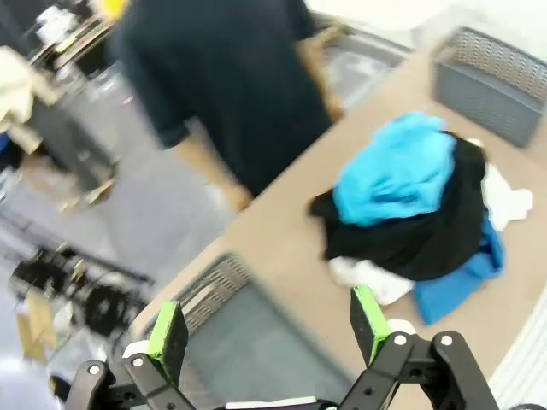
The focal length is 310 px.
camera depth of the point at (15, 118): 139 centimetres
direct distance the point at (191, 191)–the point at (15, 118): 130 centimetres
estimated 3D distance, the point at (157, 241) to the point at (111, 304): 52 centimetres
